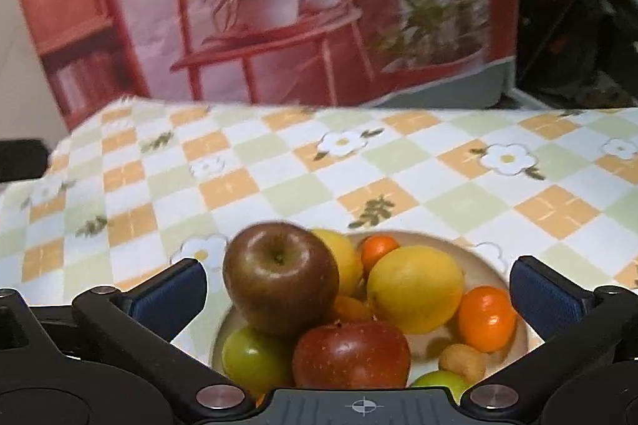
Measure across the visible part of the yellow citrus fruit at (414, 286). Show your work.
Physical size ≈ 5.5 cm
Edge pixels: (375, 264), (455, 310)
Size in pixels = √((455 − 375)² + (310 − 264)²) = 92 px
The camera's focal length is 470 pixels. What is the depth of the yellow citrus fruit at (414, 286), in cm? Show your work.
Distance from the camera = focal length × physical size / size in pixels = 470 × 5.5 / 92 = 28.1 cm
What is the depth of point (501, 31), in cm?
130.8
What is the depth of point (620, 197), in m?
0.366
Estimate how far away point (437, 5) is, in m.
1.182
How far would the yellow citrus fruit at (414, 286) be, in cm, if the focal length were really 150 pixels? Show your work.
Distance from the camera = focal length × physical size / size in pixels = 150 × 5.5 / 92 = 9.0 cm
